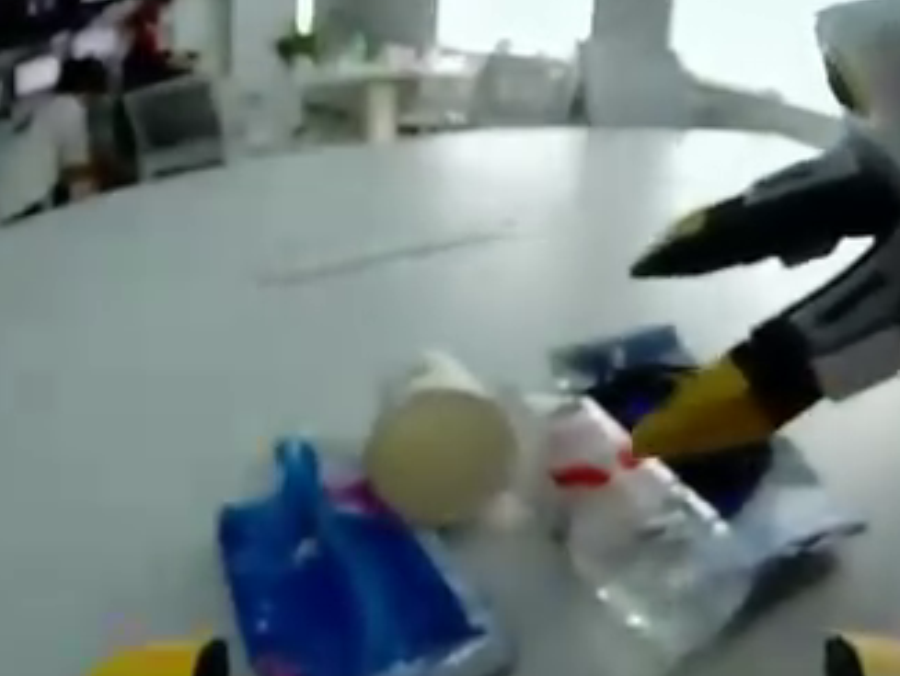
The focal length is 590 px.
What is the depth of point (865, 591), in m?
0.260
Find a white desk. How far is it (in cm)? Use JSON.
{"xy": [111, 384], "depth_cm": 36.2}
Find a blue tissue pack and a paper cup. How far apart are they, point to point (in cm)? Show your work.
Blue tissue pack: at (360, 613), depth: about 19.8 cm
Paper cup: at (445, 442), depth: about 26.4 cm
Difference across the image: about 6.4 cm
Depth difference = 26.4 - 19.8 = 6.6 cm
Distance = sqrt(difference across the image^2 + depth difference^2) = sqrt(6.4^2 + 6.6^2) = 9.2 cm
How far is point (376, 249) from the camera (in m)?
0.587
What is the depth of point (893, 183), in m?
0.157
